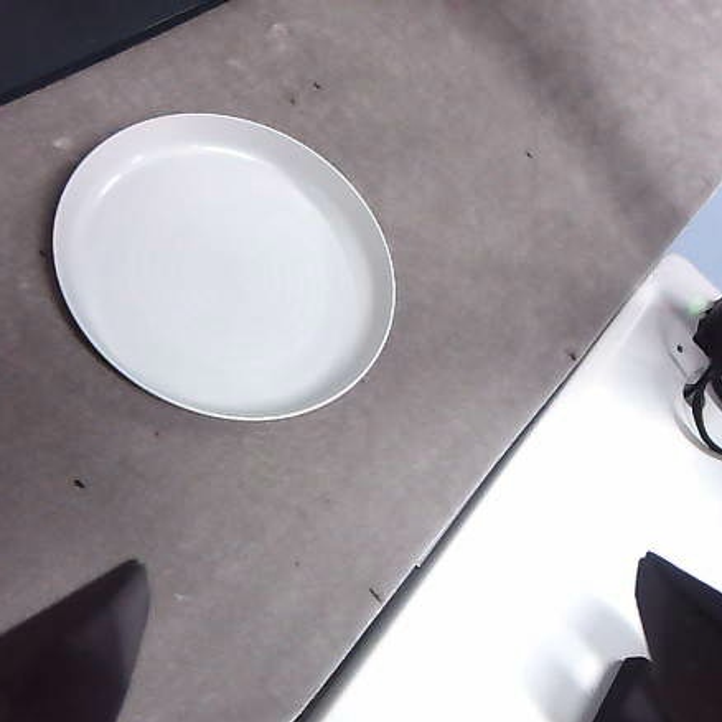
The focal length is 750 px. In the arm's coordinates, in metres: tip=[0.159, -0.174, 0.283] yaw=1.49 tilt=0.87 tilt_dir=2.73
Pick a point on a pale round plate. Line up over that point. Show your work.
Pale round plate: at (226, 271)
Spot straight below the gripper: (196, 695)
Error right in the image ~ -0.009 m (as if seen from straight overhead; perspective puts the point's pixel right of the landing spot)
Error up in the image ~ 0.221 m
Image right, in the arm's axes = (cos(yaw), sin(yaw)) = (cos(1.49), sin(1.49)) = (0.081, 0.997)
Image up, in the arm's axes = (-sin(yaw), cos(yaw)) = (-0.997, 0.081)
Move = error right * image right + error up * image up = -0.009 * (0.081, 0.997) + 0.221 * (-0.997, 0.081) = (-0.221, 0.009) m
Target = tip + move = (0.159, -0.174) + (-0.221, 0.009) = (-0.062, -0.165) m
Distance to move = sqrt((-0.221)**2 + 0.009**2) = 0.221 m
Lined up before the move (within 0.02 m)? 0.221 >= 0.02, so no
